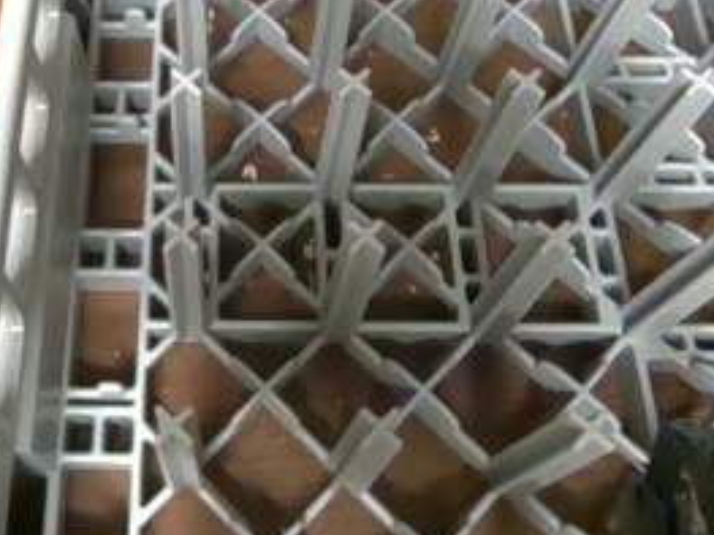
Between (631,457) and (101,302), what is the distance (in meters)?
0.191

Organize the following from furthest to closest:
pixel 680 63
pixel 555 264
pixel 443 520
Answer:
1. pixel 680 63
2. pixel 443 520
3. pixel 555 264

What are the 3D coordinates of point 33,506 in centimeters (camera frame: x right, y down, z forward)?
(-10.5, 7.8, 28.0)

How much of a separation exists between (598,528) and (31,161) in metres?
0.225

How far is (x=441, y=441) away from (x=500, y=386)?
29 millimetres

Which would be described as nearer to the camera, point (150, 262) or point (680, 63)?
point (150, 262)

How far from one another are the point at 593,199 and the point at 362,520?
147mm

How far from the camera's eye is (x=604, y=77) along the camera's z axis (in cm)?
37.0

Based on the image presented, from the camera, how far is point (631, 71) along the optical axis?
380mm

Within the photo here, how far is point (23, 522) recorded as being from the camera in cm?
27.6

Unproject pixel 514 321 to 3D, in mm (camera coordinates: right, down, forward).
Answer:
(52, 18, 323)

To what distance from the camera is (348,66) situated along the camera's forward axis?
0.374 m

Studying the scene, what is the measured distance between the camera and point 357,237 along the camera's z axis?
261 mm

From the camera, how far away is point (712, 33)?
15.81 inches

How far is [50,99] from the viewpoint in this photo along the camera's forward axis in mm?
286

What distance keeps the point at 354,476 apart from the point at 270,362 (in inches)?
1.89

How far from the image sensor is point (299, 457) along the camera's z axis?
0.314 metres

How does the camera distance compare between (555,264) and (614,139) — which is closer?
(555,264)

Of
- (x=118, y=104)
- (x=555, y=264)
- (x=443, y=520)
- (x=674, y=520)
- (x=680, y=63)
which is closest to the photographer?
(x=674, y=520)

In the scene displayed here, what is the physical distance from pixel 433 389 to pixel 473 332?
0.025m

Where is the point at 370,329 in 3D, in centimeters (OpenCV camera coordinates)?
(0.3, 2.2, 32.2)

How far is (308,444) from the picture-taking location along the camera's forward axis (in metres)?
0.307

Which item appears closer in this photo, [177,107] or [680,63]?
[177,107]
